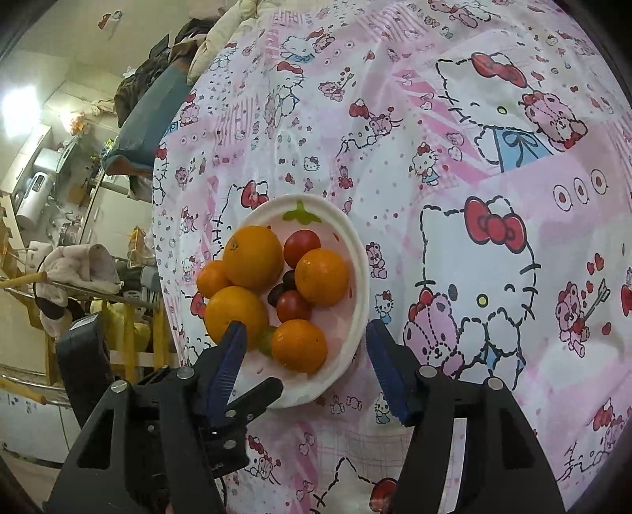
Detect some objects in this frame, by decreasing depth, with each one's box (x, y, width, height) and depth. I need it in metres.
- metal rack: [0, 272, 178, 134]; 1.213 m
- orange fruit: [196, 260, 35, 39]; 0.244 m
- dark purple grape: [267, 283, 19, 25]; 0.228 m
- orange fruit: [223, 226, 61, 66]; 0.218 m
- green fruit: [257, 326, 20, 32]; 0.215 m
- dark purple grape: [282, 270, 15, 21]; 0.215 m
- orange fruit: [204, 286, 64, 64]; 0.213 m
- red tomato: [284, 229, 37, 40]; 0.206 m
- red tomato: [276, 290, 36, 33]; 0.199 m
- white bowl: [236, 194, 134, 214]; 0.183 m
- orange fruit: [294, 248, 55, 59]; 0.176 m
- orange fruit: [271, 319, 56, 55]; 0.170 m

